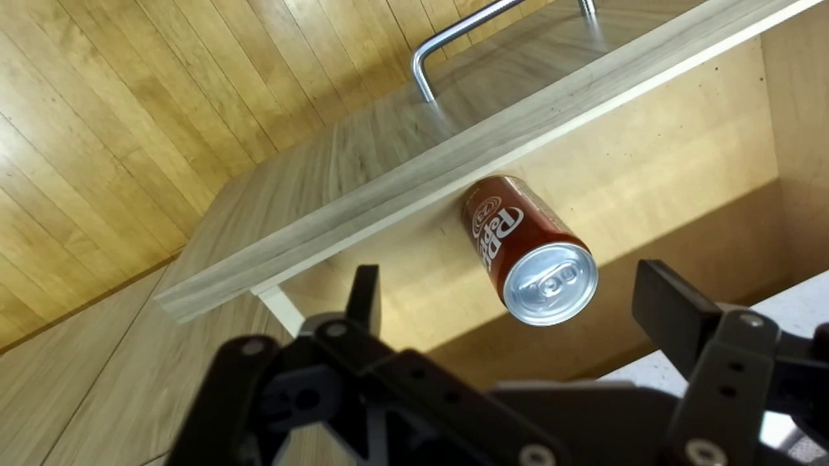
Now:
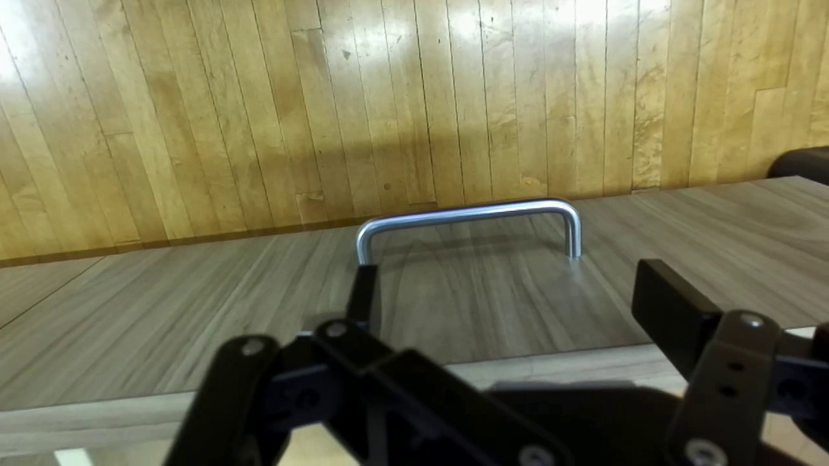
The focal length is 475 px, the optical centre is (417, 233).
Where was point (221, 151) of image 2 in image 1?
[226, 132]
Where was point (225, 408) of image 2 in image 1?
on the gripper
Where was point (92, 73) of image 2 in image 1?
[82, 105]
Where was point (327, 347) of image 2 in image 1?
on the gripper
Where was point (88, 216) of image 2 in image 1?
[136, 238]
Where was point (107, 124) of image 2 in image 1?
[116, 148]
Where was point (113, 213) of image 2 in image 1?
[156, 227]
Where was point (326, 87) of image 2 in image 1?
[295, 32]
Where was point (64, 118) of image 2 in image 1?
[76, 157]
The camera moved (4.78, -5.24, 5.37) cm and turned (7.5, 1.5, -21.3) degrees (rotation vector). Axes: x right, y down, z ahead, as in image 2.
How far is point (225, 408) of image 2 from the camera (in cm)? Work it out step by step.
In image 1: it moves with the camera, so can't triangulate
Estimated depth: about 9.0 cm
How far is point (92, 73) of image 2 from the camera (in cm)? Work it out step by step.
In image 1: (82, 105)
Lens distortion: small
Corrected for the turn = (82, 105) rotated by (-7.5, -1.5, 21.3) degrees = (135, 56)
Disparity in x = 135 - 92 = 43 px
Pixels from centre = 135 - 417 = -282 px
Depth = (focal length * move right - pixels from centre * move ahead) / disparity = (475 * 4.78 - (-282) * 5.37) / 43 = (2270.5 - (-1514.34)) / 43 = 3784.84 / 43 = 88.0 cm
